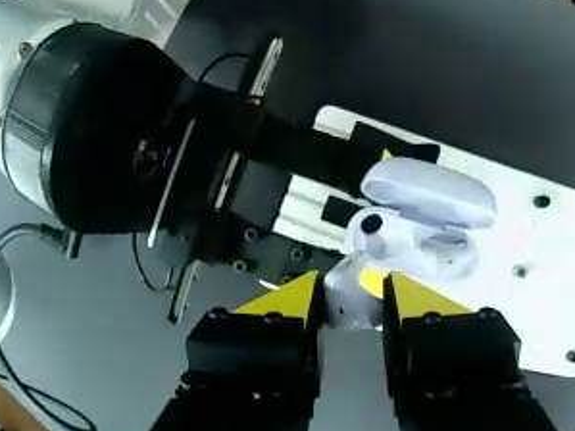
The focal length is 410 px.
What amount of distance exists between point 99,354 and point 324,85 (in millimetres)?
355

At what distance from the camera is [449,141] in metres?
0.311

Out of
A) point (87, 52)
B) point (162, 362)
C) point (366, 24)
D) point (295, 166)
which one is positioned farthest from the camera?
point (162, 362)

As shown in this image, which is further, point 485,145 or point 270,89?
point 270,89

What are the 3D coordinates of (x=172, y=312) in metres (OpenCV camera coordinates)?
(-0.052, 0.045, 0.176)

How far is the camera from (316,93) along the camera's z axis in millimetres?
337

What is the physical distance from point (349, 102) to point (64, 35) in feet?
0.855

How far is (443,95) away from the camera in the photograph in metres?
0.313

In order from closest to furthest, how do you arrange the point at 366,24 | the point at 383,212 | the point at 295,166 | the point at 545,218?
the point at 383,212 < the point at 295,166 < the point at 545,218 < the point at 366,24

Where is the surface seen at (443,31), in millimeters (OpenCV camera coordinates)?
(135, -160, 313)

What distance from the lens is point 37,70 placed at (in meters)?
0.102

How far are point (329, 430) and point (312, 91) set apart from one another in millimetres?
302

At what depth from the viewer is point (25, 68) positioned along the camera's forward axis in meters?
0.104

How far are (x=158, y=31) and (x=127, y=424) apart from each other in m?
0.401

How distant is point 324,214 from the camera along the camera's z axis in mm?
303

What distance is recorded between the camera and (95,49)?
0.104 m

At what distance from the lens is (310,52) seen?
1.114 ft

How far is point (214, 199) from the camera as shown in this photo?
16.7cm

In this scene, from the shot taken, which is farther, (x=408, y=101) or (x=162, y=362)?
(x=162, y=362)

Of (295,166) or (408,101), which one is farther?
(408,101)

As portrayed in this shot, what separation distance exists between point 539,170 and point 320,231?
19.1cm

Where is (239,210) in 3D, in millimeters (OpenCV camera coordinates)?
(-42, -3, 352)

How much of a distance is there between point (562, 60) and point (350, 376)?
33.9 centimetres
